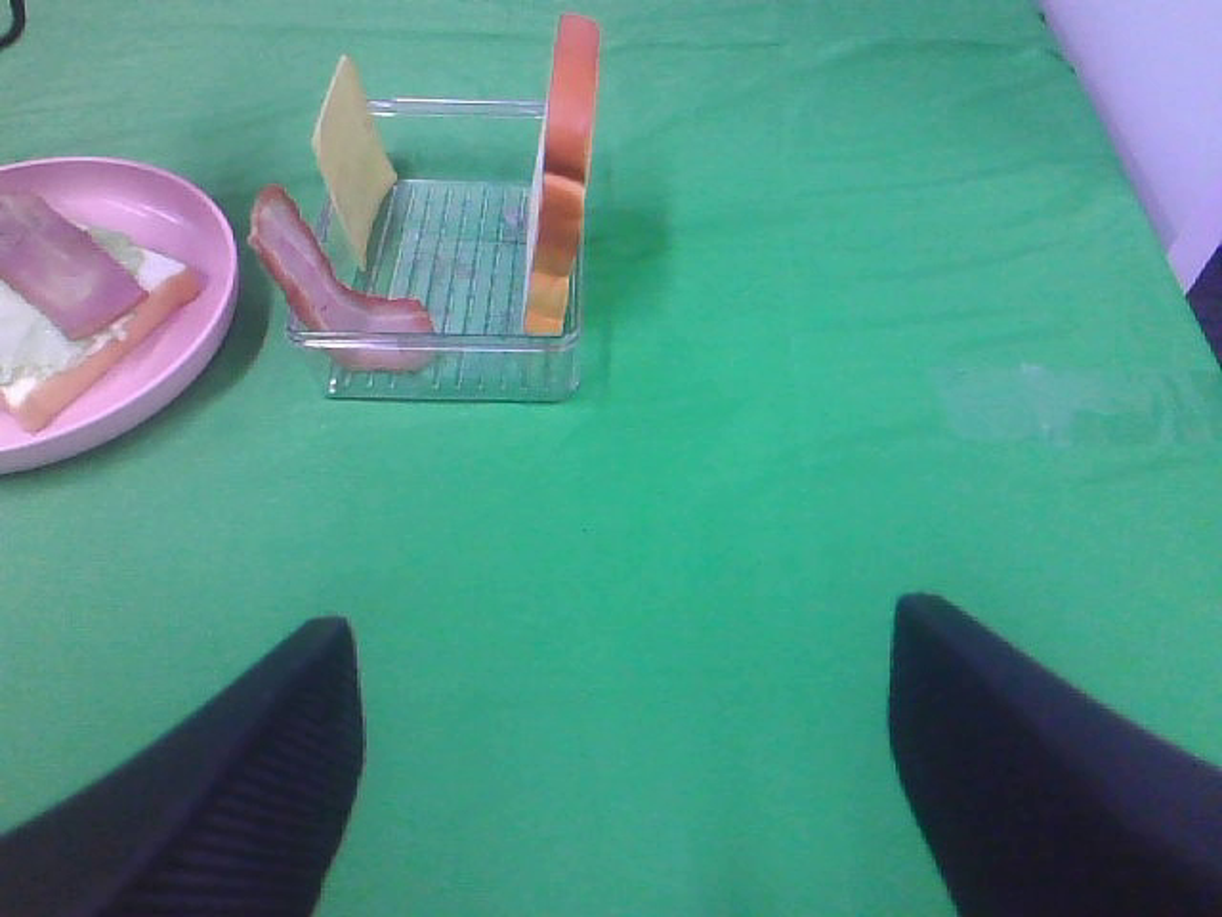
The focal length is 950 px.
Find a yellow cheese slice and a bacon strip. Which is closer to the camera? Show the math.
Yellow cheese slice: pixel (358, 172), depth ≈ 52.3 cm
Bacon strip: pixel (65, 276), depth ≈ 46.5 cm
Depths: 46.5 < 52.3
Closer: bacon strip
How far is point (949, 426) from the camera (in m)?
0.463
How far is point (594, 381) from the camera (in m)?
0.477
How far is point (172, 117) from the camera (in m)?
0.606
